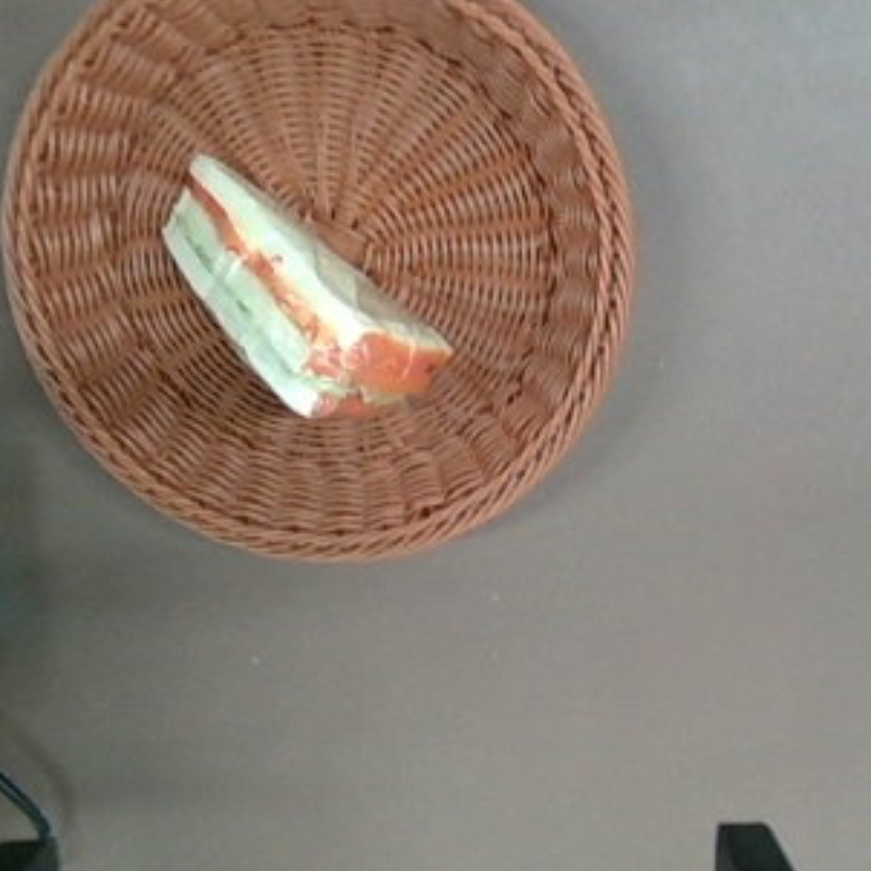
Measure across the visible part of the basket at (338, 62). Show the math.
Actual size: about 29.2 cm
Opposite edges: (4, 242), (630, 242)
Size in the image = 630 - 4 = 626 px
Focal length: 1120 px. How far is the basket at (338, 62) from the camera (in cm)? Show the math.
Distance = focal length * actual size / size in the image = 1120 * 29.2 / 626 = 52.2 cm
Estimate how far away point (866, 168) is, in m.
0.574
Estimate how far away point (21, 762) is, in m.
0.635
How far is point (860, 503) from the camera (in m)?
0.615
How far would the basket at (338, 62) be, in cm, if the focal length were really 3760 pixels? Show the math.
Distance = focal length * actual size / size in the image = 3760 * 29.2 / 626 = 175.4 cm
